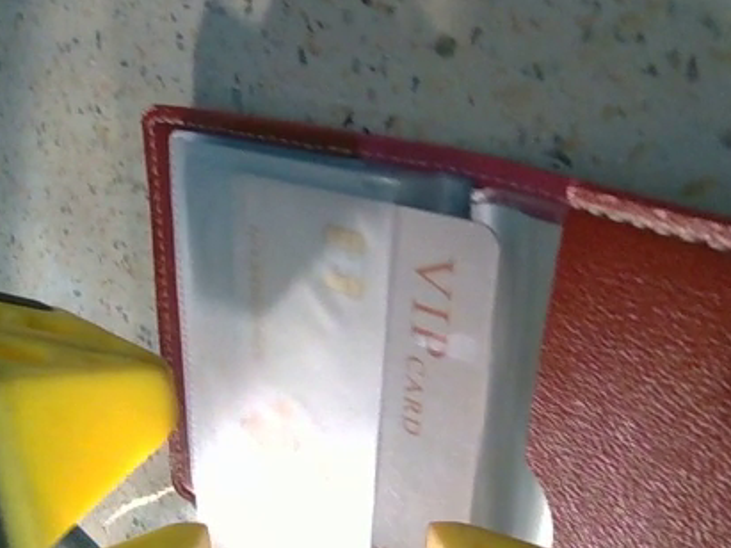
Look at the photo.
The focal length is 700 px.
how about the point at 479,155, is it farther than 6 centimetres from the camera yes
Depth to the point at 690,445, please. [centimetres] 8.8 centimetres
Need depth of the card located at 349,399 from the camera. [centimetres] 12.0 centimetres
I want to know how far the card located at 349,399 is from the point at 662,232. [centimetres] 5.8 centimetres
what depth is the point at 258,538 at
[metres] 0.151 metres
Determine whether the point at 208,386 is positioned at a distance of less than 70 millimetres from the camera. no
